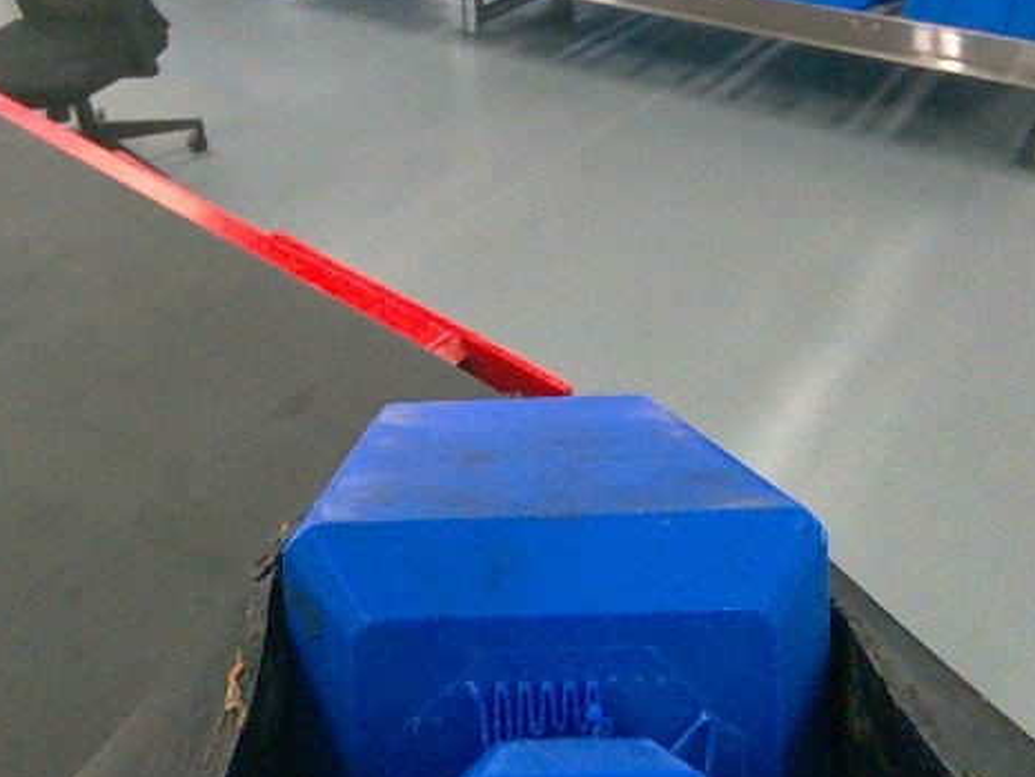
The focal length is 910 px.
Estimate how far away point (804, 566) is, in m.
0.072
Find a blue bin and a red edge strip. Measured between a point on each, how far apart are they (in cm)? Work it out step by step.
Blue bin: pixel (559, 575), depth ~ 7.0 cm
Red edge strip: pixel (397, 312), depth ~ 69.8 cm
Gap in the image plane ~ 7.2 cm
Depth gap = 69.8 - 7.0 = 62.8 cm
Total distance = sqrt(gap in the image plane**2 + depth gap**2) = sqrt(7.2**2 + 62.8**2) = 63.2 cm
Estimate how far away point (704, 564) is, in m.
0.070
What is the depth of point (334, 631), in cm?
7.0
